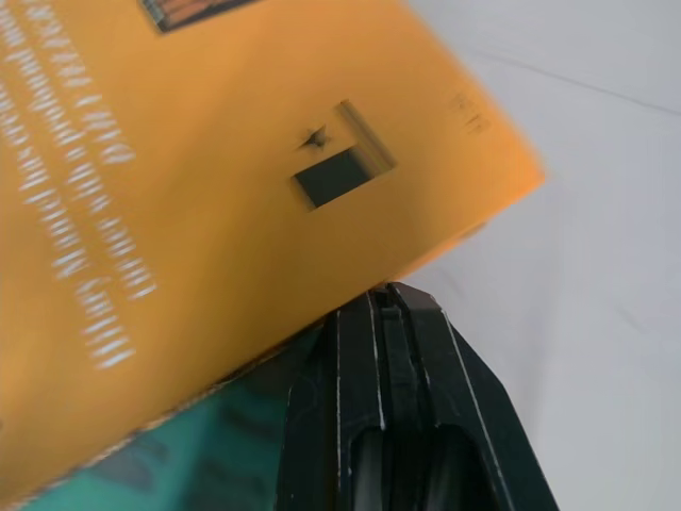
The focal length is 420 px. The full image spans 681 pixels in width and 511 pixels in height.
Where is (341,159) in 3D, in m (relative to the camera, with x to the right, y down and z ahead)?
(0.001, -0.021, 0.091)

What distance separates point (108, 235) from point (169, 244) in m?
0.012

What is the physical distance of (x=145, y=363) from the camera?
0.240ft

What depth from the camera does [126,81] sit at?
94mm

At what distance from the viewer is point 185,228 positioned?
0.082 m

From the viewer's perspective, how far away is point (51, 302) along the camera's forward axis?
0.076 metres

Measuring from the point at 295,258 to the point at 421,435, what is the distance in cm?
3.9

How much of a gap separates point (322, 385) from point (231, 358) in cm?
1.9

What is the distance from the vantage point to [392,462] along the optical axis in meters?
0.061

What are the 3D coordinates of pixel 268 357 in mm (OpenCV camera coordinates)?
(-13, 21, 85)

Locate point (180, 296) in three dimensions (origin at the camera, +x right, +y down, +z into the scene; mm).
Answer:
(-28, 8, 77)

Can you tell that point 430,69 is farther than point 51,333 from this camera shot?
Yes

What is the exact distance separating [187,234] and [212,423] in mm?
38

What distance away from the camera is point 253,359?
0.254ft

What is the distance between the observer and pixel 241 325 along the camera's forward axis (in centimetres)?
7.7

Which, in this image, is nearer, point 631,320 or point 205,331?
point 205,331

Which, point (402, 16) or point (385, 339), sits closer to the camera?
point (385, 339)

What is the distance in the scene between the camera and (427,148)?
92 millimetres

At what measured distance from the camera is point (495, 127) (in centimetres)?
9.6
